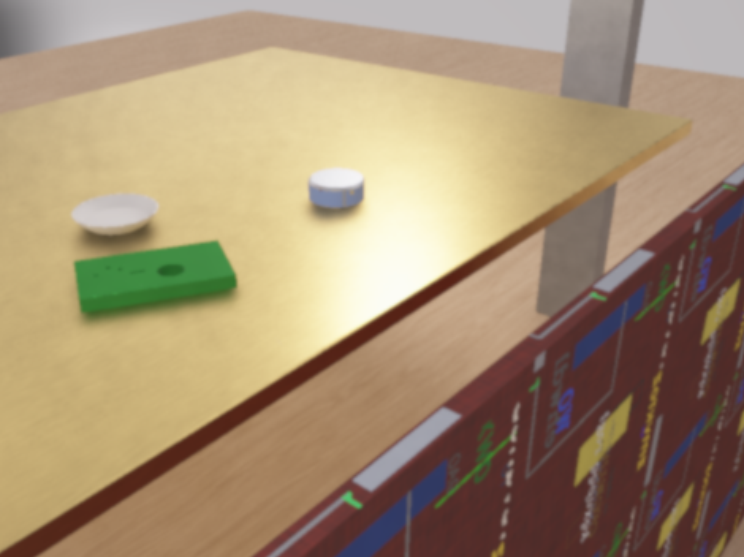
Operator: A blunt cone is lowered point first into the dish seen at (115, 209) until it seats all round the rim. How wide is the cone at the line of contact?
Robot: 118 millimeters
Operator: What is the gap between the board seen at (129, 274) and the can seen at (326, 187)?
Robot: 196 millimeters
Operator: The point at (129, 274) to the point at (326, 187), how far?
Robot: 341 millimeters
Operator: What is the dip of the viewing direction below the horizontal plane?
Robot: 27 degrees
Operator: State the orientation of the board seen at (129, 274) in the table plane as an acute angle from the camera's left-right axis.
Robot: 22 degrees
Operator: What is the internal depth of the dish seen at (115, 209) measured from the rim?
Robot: 16 millimeters
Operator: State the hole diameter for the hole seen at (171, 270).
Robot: 34 millimeters
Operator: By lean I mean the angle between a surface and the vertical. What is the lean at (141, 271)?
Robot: 90 degrees
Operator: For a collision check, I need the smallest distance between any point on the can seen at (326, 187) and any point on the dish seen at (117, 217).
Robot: 223 millimeters
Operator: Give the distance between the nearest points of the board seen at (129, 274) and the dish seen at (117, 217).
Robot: 83 millimeters
